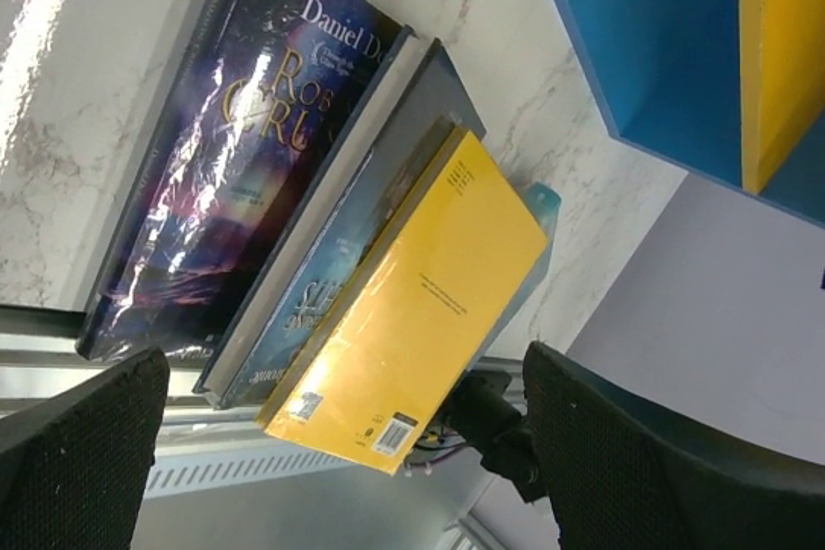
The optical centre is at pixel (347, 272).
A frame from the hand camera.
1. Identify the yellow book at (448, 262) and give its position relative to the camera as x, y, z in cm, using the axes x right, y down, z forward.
(6.6, -0.7, 38.8)
